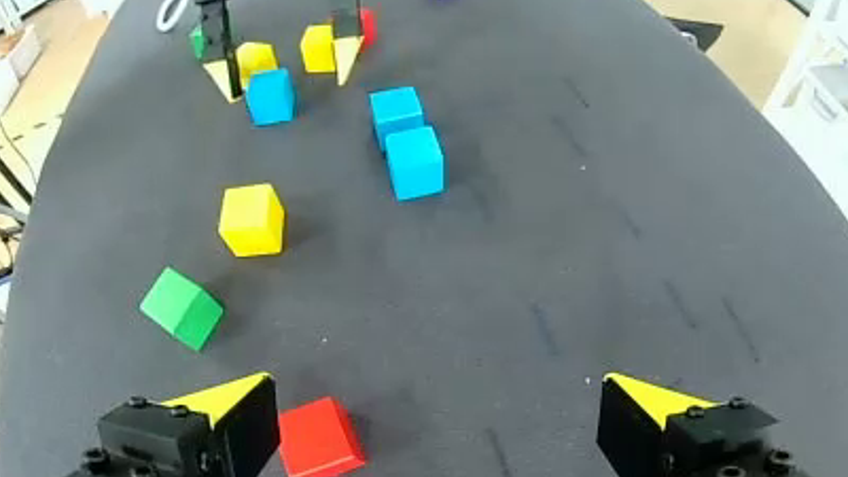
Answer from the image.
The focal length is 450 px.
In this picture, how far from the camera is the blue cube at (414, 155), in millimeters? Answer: 258 millimeters.
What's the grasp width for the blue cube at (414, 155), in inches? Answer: 1.2 inches.
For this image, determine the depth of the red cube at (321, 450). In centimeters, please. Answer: 16.3 centimeters.
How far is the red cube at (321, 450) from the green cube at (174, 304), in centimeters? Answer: 11.0 centimeters.
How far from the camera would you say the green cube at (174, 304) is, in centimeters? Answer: 19.8 centimeters.
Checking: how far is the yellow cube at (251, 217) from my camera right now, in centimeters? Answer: 23.1 centimeters.
